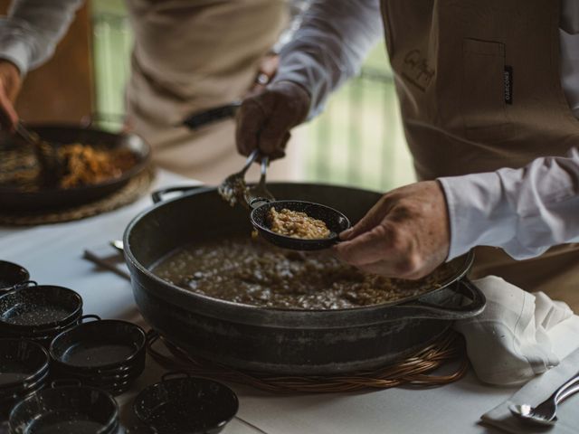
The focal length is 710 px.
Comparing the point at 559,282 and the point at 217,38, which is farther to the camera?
the point at 217,38

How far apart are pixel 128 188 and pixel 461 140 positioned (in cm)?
105

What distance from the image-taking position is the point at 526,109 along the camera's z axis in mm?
1367

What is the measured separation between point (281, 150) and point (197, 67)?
4.25 feet

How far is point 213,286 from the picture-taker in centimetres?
148

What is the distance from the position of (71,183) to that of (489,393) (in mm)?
1347

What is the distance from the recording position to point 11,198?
1.89m

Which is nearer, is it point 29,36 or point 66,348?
point 66,348

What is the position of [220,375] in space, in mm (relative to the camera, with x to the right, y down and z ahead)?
(-119, 274, 1218)

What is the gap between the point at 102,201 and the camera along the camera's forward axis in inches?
80.0

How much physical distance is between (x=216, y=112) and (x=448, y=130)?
662 mm

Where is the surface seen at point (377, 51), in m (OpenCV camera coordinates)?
(0.96, -1.79, 7.67)

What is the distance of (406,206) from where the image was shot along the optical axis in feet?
3.47

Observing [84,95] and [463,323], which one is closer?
[463,323]

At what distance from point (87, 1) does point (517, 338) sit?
3.04 m

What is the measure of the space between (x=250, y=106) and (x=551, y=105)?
70 cm

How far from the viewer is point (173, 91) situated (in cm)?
296

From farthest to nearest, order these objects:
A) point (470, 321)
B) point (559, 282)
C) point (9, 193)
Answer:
point (9, 193), point (559, 282), point (470, 321)

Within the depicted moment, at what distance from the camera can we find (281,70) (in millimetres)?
1851

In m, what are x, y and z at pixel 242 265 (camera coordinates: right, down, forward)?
(-0.10, 0.11, 1.58)

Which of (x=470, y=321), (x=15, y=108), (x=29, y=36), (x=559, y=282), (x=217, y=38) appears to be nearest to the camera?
(x=470, y=321)

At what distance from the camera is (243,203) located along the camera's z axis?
5.28 ft

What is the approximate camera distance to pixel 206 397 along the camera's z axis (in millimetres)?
1112
